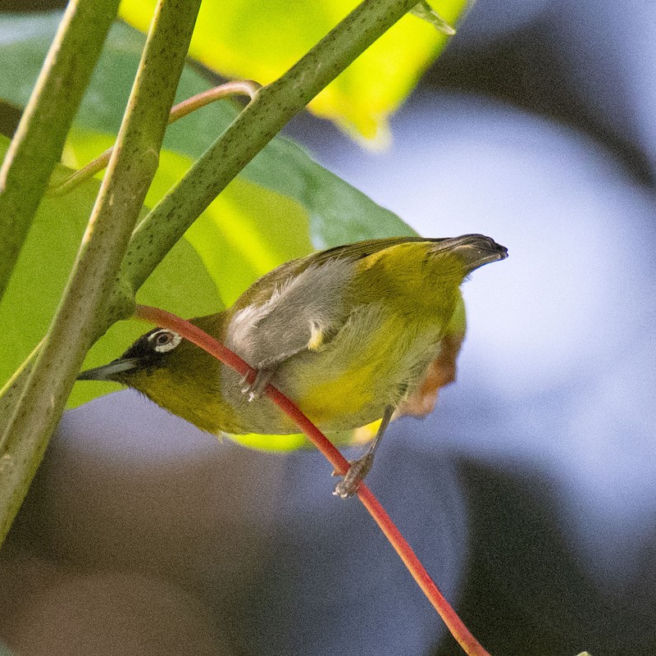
Estimate depth: the small bird at <315, 340>.
0.324 m
Is the reddish plant stalk at <173, 117> set back farther from the camera than the blurred leaf in background at <241, 208>?
No
What distance separates the spot at pixel <216, 238> from the camera?
0.347 m
